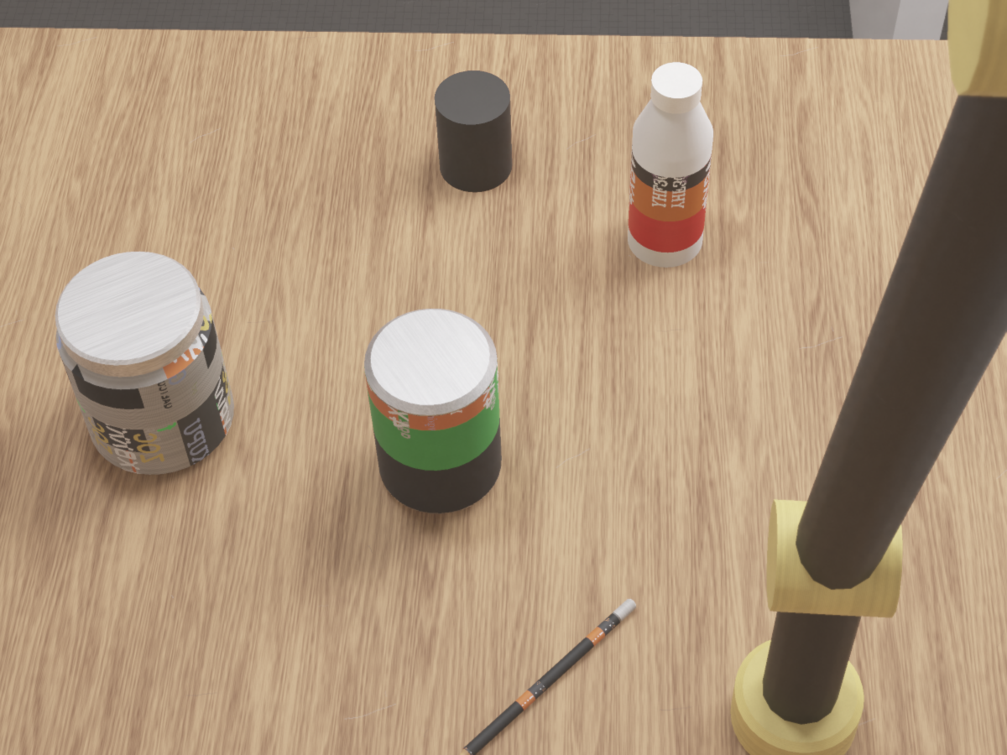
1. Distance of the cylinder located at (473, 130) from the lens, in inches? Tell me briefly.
Around 45.5 in.
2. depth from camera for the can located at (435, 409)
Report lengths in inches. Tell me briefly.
Around 38.0 in.
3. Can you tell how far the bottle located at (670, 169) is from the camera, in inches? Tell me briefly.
It's roughly 42.8 in from the lens.
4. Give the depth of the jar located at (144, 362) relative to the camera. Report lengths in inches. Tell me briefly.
38.9 in.
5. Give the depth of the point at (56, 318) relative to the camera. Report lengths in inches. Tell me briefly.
It's about 39.5 in away.
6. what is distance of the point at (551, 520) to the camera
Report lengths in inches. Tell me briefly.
Maybe 41.3 in.
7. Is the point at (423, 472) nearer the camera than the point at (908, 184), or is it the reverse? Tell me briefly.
The point at (423, 472) is the nearer one.
